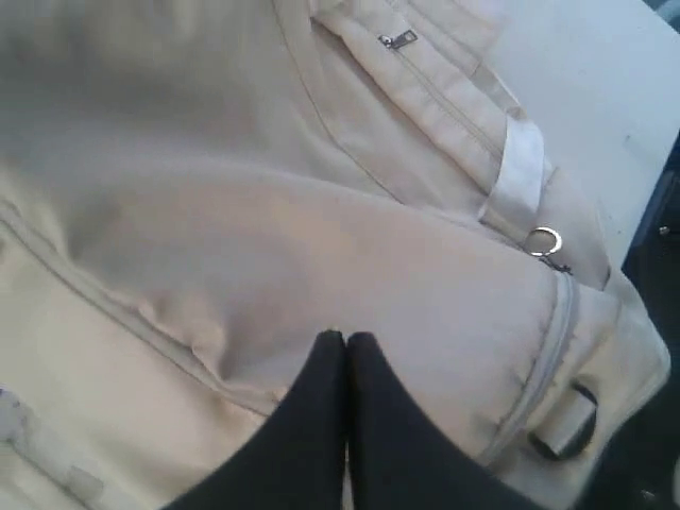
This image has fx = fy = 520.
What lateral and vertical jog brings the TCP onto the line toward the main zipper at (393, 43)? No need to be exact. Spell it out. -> Right: four centimetres, up: seven centimetres.
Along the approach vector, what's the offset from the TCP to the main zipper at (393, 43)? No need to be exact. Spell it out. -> Thirty-four centimetres.
